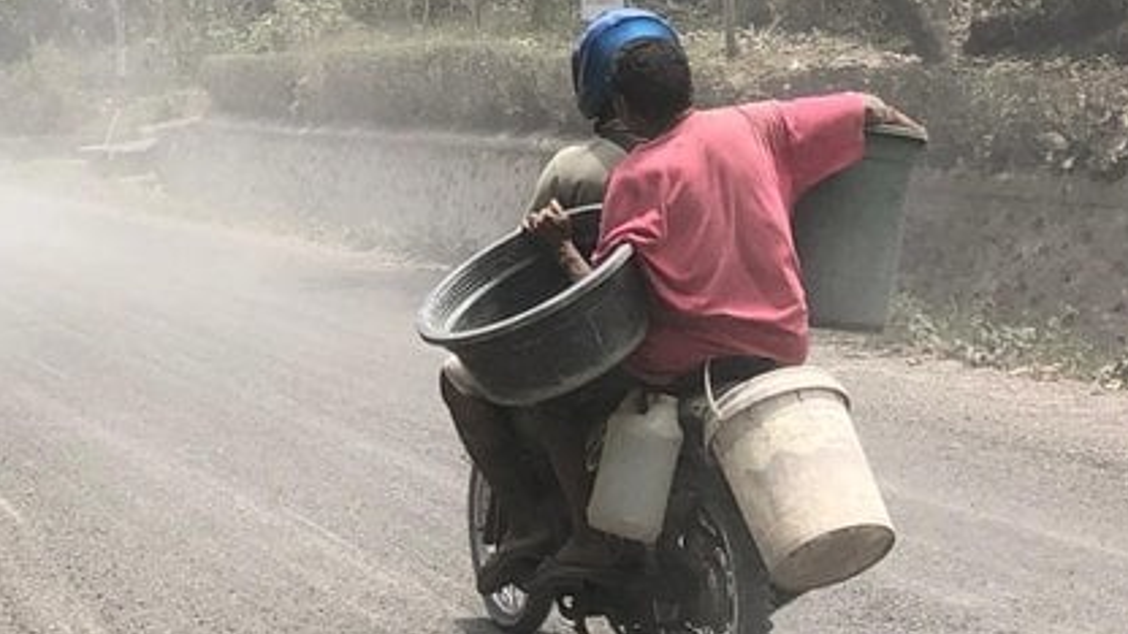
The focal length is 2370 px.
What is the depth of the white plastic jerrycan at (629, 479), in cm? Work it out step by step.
Endpoints: (652, 393), (618, 539)
Real size ≈ 38.7 cm
Size in pixels = sqrt((652 - 618)^2 + (539 - 393)^2) = 150 px
Depth = focal length * real size / size in pixels = 2370 * 38.7 / 150 = 611.5 cm
